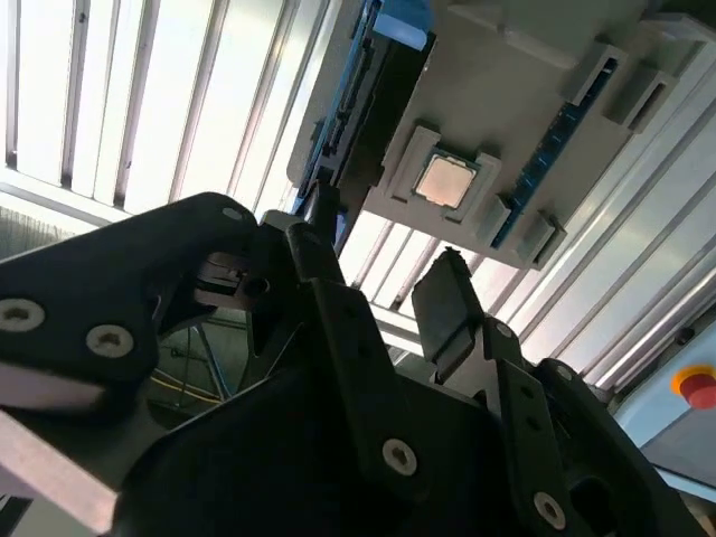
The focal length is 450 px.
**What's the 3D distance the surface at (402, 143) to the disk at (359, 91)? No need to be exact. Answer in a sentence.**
The direct distance between the surface at (402, 143) and the disk at (359, 91) works out to 16 cm.

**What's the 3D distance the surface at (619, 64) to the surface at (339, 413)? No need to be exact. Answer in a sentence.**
The direct distance between the surface at (619, 64) and the surface at (339, 413) works out to 28 cm.

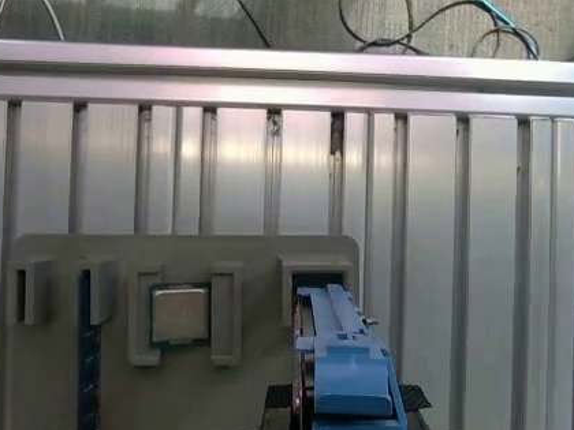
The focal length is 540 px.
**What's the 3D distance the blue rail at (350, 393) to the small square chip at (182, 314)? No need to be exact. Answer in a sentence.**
The direct distance between the blue rail at (350, 393) and the small square chip at (182, 314) works out to 21 cm.

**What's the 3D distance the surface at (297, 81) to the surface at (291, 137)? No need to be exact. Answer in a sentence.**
The direct distance between the surface at (297, 81) and the surface at (291, 137) works out to 4 cm.

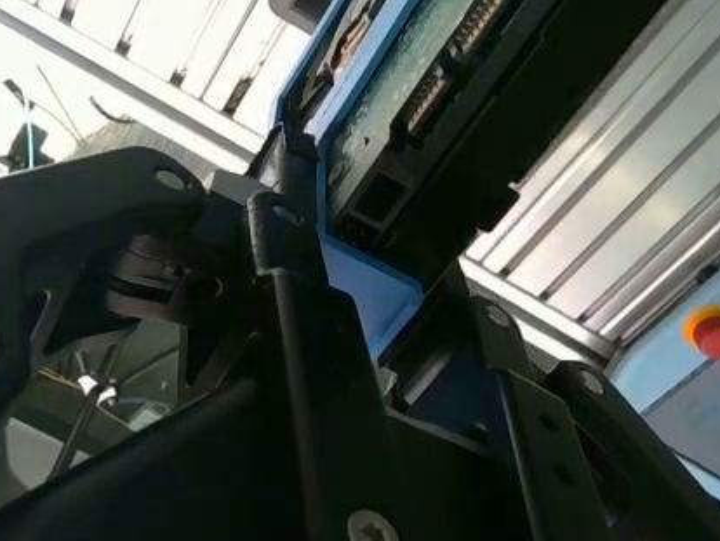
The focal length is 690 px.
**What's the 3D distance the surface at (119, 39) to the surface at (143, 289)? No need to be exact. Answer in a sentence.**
The direct distance between the surface at (119, 39) and the surface at (143, 289) works out to 39 cm.

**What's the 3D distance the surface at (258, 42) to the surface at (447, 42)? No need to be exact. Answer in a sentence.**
The direct distance between the surface at (258, 42) and the surface at (447, 42) works out to 35 cm.

